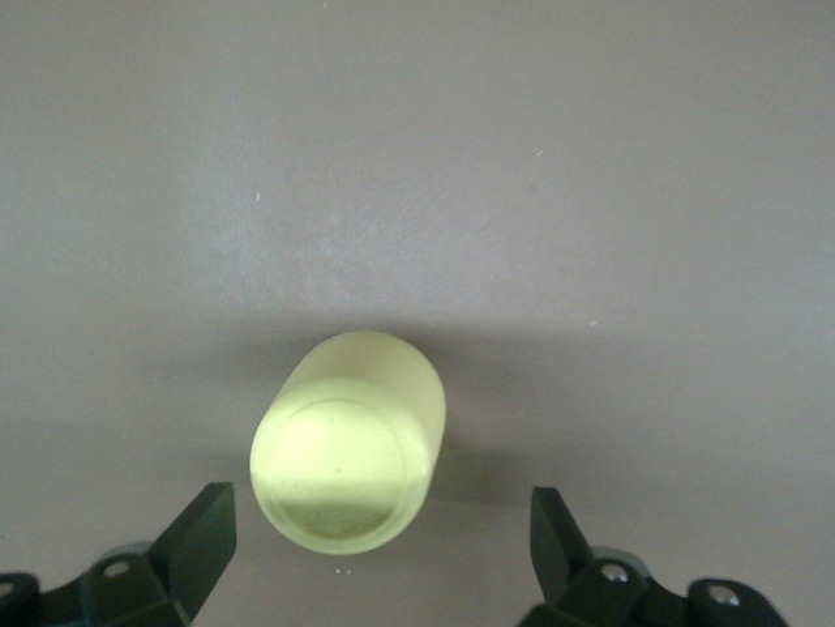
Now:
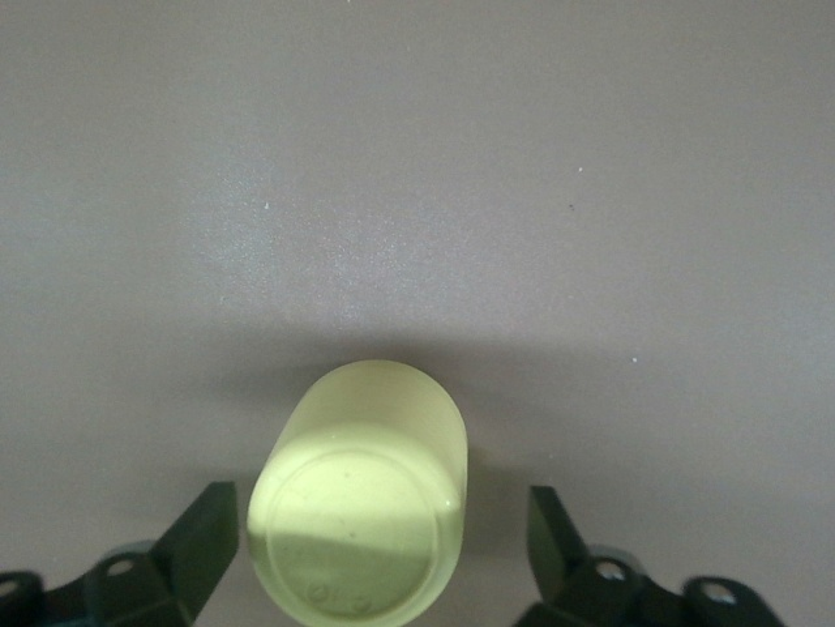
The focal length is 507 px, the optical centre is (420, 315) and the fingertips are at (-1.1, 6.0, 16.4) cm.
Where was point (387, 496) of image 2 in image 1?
[365, 437]
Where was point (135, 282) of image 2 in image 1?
[142, 269]
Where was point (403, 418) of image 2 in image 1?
[382, 375]
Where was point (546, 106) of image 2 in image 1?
[508, 96]
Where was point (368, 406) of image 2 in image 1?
[351, 366]
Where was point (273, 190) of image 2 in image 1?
[263, 181]
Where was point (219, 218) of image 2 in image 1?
[216, 209]
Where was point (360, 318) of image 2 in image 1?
[346, 294]
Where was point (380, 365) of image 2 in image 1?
[366, 334]
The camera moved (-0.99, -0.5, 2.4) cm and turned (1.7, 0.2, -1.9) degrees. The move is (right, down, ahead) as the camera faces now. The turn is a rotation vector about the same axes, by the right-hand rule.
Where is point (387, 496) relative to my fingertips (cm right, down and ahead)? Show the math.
Match in image 1: (365, 437)
Lens distortion: small
Without the rotation = (365, 437) rotated by (-1.7, -0.2, 1.9) degrees = (358, 451)
Disparity in y = 451 - 496 = -45 px
Pixels from centre = 451 - 315 = 136 px
Depth = (focal length * move down - pixels from centre * move ahead) / disparity = (507 * (-0.5) - 136 * 2.4) / (-45) = (-253.5 - 326.4) / (-45) = -579.9 / (-45) = 12.9 cm
Right of the camera = (x - centre x) * depth / focal length = (387 - 420) * 12.9 / 507 = -0.8 cm
Down from the camera = (y - centre y) * depth / focal length = (496 - 315) * 12.9 / 507 = 4.6 cm
Offset = (right, down, depth) - fingertips = (-0.8, 4.6, 12.9) - (-1.1, 6.0, 16.4) = (0.3, -1.4, -3.5) cm
Would the fingertips close on that exact spot? maybe
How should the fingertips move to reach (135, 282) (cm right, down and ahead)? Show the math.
Match in image 1: (142, 269)
Lens distortion: small
Without the rotation = (142, 269) rotated by (-1.7, -0.2, 1.9) degrees = (142, 275)
Disparity in x = 142 - 135 = 7 px, too small to triangulate
Estimated depth: about 20.6 cm
Right of the camera = (x - centre x) * depth / focal length = (135 - 420) * 20.6 / 507 = -11.6 cm
Down from the camera = (y - centre y) * depth / focal length = (282 - 315) * 20.6 / 507 = -1.3 cm
Offset = (right, down, depth) - fingertips = (-11.6, -1.3, 20.6) - (-1.1, 6.0, 16.4) = (-10.5, -7.3, 4.2) cm
Would the fingertips close on that exact spot? no
